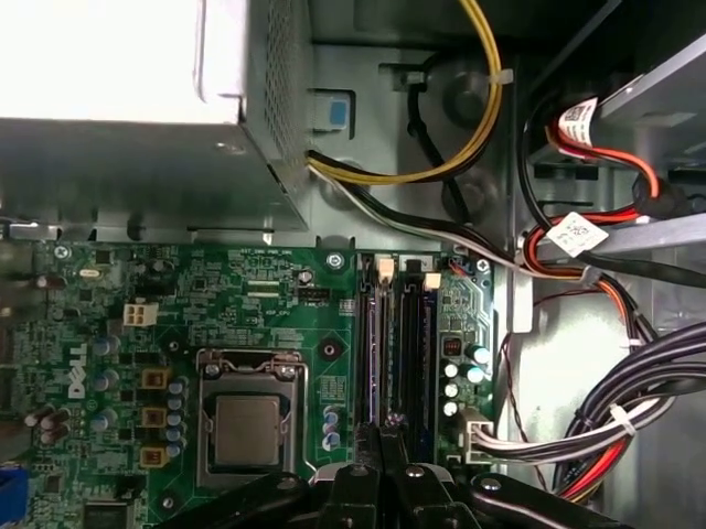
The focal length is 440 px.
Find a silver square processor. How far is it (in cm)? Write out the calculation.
Position in the image: (246, 429)
Edges: (247, 396), (247, 465)
Apparent span = 465 - 396 = 69 px
Actual span ≈ 3.2 cm
Distance from the camera = focal length · actual span / apparent span = 440 · 3.2 / 69 = 20.4 cm
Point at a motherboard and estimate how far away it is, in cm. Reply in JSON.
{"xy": [172, 374], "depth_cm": 20.9}
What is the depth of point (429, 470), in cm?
10.7
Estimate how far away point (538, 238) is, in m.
0.19
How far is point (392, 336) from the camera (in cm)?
20.9
